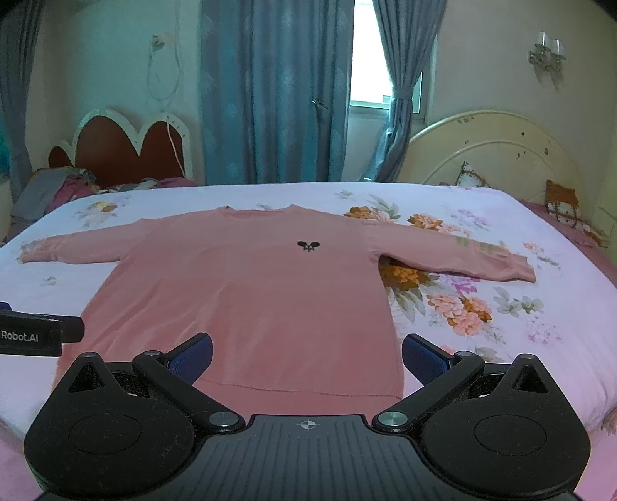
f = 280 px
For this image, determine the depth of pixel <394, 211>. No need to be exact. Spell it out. two feet
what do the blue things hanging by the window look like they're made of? they look like they're made of fabric.
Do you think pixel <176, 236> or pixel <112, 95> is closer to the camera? pixel <176, 236>
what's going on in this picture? a pink long-sleeved top is spread out on a bed with a floral white sheet, with a black gripper in front and curtains and headboards behind.
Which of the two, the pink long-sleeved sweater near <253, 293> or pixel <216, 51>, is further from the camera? pixel <216, 51>
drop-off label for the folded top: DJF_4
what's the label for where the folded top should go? it should go to DJF_4.
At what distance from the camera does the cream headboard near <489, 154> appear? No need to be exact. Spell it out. five feet
